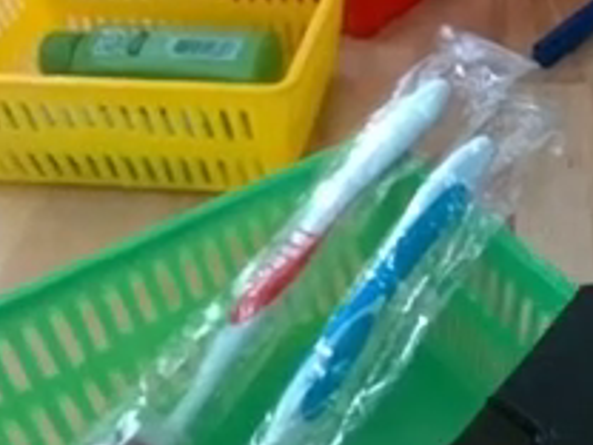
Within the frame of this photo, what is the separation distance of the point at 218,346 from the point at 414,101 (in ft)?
0.282

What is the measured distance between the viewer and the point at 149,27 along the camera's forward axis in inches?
16.48

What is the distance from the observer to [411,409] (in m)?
0.271

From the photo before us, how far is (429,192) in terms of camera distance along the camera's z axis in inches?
9.89

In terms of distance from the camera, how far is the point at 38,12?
44.2 centimetres

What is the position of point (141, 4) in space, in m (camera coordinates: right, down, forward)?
(-0.065, -0.096, 0.433)

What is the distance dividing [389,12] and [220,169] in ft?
0.460

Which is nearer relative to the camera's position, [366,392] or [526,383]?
[526,383]

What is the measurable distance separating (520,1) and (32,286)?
0.293 m

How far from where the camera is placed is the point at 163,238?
0.893 feet

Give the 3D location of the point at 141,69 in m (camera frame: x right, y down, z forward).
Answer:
(-0.060, -0.062, 0.401)

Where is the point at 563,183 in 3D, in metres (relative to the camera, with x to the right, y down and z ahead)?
(0.102, -0.015, 0.346)

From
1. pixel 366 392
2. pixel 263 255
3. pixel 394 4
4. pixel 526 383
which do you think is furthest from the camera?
pixel 394 4

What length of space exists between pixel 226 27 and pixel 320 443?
236 millimetres

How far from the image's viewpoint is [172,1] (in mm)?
429

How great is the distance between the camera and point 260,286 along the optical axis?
25.6cm

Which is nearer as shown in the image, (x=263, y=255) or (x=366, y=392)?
(x=366, y=392)

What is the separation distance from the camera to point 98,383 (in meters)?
0.274

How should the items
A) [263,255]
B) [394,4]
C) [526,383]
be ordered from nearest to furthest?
[526,383]
[263,255]
[394,4]

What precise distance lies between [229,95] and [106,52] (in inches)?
4.06

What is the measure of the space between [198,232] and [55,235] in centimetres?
10.9

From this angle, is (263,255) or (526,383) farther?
(263,255)

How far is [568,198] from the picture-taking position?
1.110ft
